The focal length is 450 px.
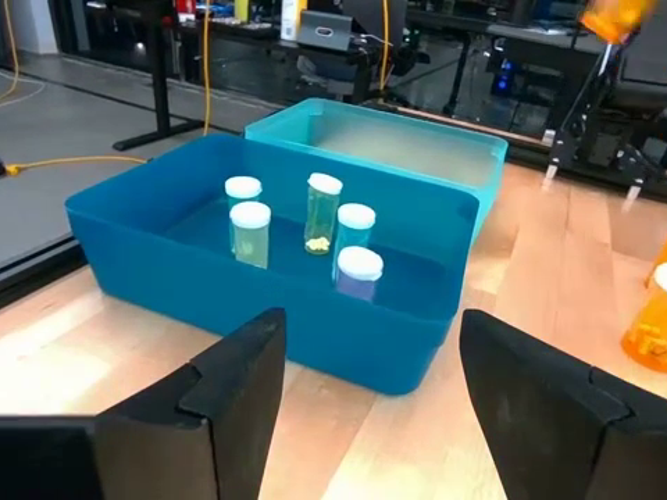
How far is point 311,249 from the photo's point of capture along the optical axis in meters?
0.387

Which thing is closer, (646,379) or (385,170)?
(646,379)

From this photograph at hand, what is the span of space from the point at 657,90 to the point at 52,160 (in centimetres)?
226.3

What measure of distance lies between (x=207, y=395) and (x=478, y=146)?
511 millimetres

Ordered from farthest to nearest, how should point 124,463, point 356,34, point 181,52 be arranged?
point 181,52 > point 356,34 > point 124,463

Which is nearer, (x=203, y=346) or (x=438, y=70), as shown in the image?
(x=203, y=346)

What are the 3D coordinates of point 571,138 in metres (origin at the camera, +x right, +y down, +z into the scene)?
(0.345, -0.162, 0.649)

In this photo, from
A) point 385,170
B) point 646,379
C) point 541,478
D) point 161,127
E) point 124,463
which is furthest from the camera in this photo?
point 161,127

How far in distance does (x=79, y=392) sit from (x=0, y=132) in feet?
8.578

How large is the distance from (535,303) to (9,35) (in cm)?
370.2

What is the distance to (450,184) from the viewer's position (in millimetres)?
383

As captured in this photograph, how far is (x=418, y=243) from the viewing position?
401mm

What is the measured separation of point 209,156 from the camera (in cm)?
41.4

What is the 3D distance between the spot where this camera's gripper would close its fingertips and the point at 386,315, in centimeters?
12.7

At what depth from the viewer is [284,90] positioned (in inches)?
118.22

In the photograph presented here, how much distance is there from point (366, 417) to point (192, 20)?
6.337 feet

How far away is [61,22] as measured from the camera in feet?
10.143

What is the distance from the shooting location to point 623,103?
1.822 ft

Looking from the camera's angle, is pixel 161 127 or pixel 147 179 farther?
pixel 161 127

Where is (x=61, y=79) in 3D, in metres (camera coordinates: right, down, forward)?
(-1.800, -1.128, 2.962)

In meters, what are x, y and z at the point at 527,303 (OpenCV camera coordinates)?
(0.157, 0.043, 0.363)

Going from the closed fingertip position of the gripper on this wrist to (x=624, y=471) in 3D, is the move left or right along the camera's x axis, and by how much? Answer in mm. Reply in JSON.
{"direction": "right", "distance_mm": 24}

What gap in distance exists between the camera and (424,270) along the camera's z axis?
0.389 metres

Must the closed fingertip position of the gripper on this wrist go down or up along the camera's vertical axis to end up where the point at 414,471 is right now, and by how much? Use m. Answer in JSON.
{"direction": "down", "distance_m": 0.092}

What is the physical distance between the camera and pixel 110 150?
2.175 meters

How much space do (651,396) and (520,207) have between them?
505 mm

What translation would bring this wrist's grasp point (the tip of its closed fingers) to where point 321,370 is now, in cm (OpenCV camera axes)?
(-1.7, 5.4, 16.8)
